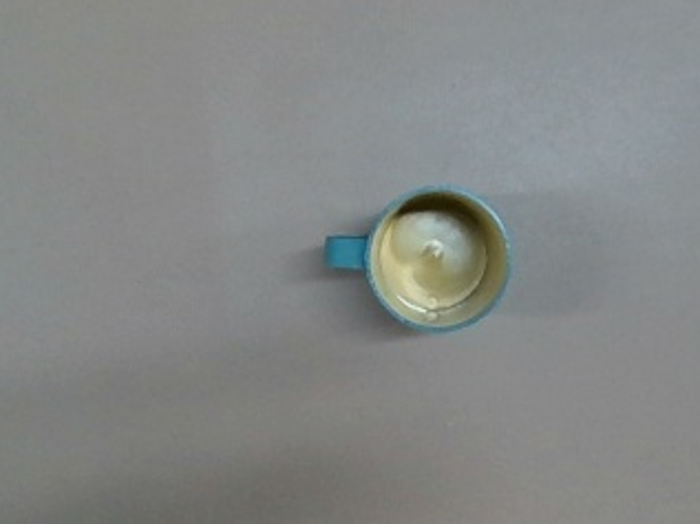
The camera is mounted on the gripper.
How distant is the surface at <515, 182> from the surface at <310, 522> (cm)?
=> It comes to 27.4 centimeters.
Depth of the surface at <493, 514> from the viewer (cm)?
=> Approximately 58.3 centimeters.
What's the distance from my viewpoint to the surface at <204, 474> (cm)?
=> It's about 59.3 centimeters away.
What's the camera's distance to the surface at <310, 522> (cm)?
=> Estimated at 59.1 centimeters.
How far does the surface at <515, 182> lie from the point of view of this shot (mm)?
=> The camera is 573 millimeters from the surface at <515, 182>.
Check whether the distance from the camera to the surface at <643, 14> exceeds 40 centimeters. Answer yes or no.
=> yes
